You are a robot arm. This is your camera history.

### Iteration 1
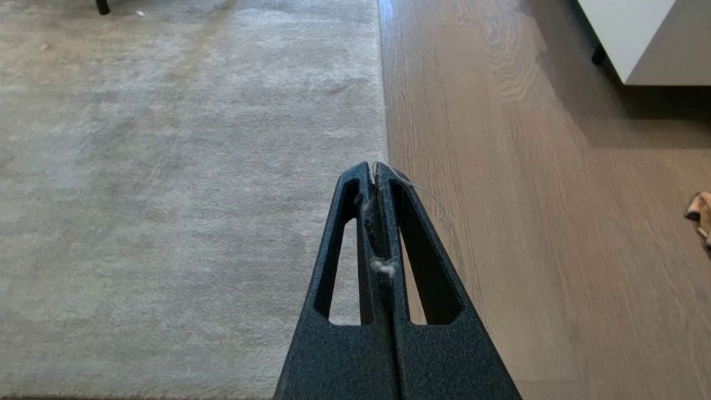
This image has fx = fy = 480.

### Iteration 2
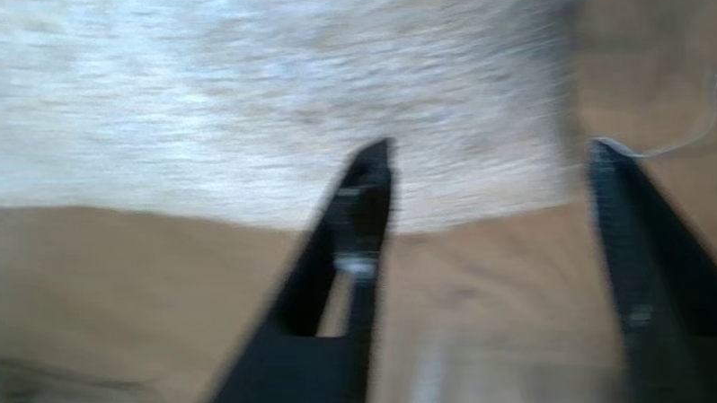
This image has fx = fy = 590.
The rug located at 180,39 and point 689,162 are 7.3 inches apart.
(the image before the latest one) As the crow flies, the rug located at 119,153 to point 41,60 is 16.7 inches.
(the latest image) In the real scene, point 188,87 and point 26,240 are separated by 12.8 inches, point to point.
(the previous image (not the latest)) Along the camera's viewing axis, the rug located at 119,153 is 37.7 inches out.
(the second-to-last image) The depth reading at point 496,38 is 49.3 inches.
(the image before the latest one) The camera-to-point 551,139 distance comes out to 40.6 inches.
